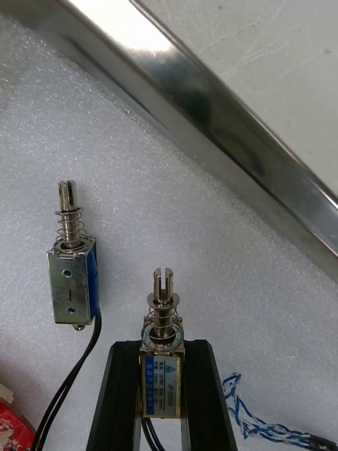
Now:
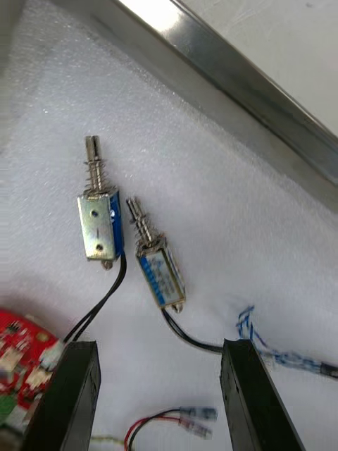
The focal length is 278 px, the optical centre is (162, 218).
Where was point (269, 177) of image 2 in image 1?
[269, 239]
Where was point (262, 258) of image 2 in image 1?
[254, 324]
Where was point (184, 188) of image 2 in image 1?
[171, 245]
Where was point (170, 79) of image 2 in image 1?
[162, 123]
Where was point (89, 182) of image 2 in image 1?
[61, 233]
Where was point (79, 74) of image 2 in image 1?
[53, 107]
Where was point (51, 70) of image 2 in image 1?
[20, 99]
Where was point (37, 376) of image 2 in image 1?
out of view
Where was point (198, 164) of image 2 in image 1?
[189, 220]
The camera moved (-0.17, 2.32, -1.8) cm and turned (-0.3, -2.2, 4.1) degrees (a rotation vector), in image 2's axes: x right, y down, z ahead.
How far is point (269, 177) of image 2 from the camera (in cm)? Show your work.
Match in image 1: (269, 239)
Lens distortion: small
Without the rotation = (269, 239) rotated by (0.3, 2.2, -4.1) degrees = (283, 230)
Disparity in y = 230 − 177 = 53 px
Pixels from centre = 230 − 218 = 12 px
Depth = (focal length × move down − pixels from centre × move ahead) ÷ disparity = (278 × 2.32 − 12 × (-1.8)) ÷ 53 = (644.96 − (-21.6)) ÷ 53 = 666.56 ÷ 53 = 12.6 cm
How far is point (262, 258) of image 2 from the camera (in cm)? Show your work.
Match in image 1: (254, 324)
Lens distortion: small
Without the rotation = (254, 324) rotated by (0.3, 2.2, -4.1) degrees = (273, 317)
Disparity in y = 317 − 258 = 59 px
Pixels from centre = 317 − 218 = 99 px
Depth = (focal length × move down − pixels from centre × move ahead) ÷ disparity = (278 × 2.32 − 99 × (-1.8)) ÷ 59 = (644.96 − (-178.2)) ÷ 59 = 823.16 ÷ 59 = 14.0 cm
